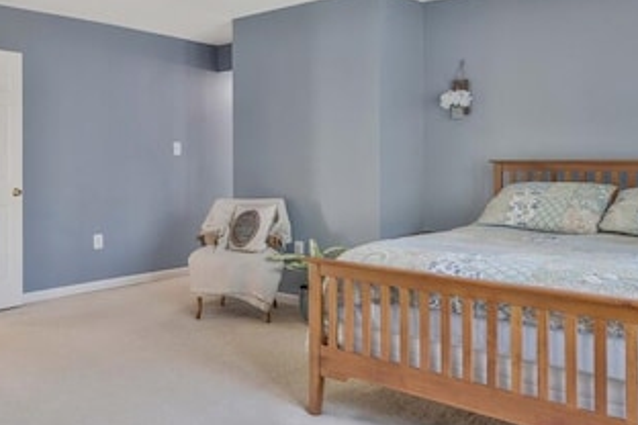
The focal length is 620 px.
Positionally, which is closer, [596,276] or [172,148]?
[596,276]

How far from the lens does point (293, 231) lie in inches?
198

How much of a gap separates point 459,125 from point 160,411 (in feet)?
10.1

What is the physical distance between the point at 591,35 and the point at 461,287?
2.58 metres

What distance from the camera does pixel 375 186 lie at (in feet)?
14.9

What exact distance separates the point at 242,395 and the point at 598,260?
1.71 m

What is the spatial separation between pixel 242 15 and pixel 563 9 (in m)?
2.45

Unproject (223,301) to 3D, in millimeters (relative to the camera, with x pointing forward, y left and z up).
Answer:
(4872, 765, -690)

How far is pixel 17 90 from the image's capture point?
15.0 feet

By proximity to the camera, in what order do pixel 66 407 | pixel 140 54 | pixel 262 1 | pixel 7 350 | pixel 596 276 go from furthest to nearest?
pixel 140 54
pixel 262 1
pixel 7 350
pixel 66 407
pixel 596 276

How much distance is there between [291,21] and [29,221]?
2.68 meters

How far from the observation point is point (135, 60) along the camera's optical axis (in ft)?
18.2

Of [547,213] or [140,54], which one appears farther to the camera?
[140,54]

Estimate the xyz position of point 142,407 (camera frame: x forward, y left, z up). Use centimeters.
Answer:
(288, 83, -90)

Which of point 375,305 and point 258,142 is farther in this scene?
point 258,142

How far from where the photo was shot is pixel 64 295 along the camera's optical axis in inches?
200

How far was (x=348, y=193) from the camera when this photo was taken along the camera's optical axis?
4.70 meters

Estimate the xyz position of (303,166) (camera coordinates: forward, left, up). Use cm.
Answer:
(494, 14, 38)

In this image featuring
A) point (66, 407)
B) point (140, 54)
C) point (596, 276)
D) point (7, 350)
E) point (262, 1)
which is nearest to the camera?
point (596, 276)

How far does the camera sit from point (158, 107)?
5.80 m

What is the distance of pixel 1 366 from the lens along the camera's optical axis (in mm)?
3361

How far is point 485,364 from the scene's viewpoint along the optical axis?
8.21ft

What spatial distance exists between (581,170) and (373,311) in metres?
2.19
